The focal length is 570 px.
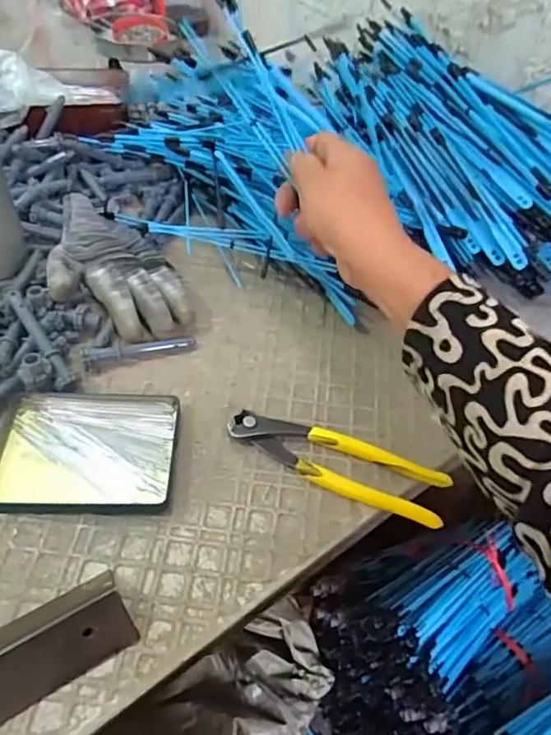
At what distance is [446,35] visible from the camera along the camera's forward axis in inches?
24.75

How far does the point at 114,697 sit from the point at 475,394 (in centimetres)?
26.4

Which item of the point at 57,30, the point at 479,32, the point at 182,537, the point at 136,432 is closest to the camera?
the point at 182,537

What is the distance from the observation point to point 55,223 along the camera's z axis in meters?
0.571

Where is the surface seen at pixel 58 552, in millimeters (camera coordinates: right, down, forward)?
(-142, 122, 376)

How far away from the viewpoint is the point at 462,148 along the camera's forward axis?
53.9 centimetres

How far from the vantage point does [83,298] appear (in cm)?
51.4

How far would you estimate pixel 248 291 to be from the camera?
55.4 cm

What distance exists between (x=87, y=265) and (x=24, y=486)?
0.213m

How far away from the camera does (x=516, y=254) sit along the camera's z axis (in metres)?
0.497

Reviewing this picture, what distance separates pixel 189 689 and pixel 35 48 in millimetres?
989

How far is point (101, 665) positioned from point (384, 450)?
240mm

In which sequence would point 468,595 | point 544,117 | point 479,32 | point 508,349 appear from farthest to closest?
point 468,595, point 479,32, point 544,117, point 508,349

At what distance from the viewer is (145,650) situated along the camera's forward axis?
34.1 cm

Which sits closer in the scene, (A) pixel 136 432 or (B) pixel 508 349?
(B) pixel 508 349

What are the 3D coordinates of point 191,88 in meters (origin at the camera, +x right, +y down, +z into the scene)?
(-0.095, -0.315, 0.646)

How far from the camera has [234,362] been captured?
493mm

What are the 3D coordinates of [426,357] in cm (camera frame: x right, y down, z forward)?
(9.0, -0.6, 34.1)

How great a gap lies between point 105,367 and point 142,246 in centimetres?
15.1

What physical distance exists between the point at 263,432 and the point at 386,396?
0.367 ft

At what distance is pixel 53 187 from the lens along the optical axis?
58.5 cm

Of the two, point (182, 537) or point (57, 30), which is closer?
point (182, 537)

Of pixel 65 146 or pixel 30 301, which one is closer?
pixel 30 301
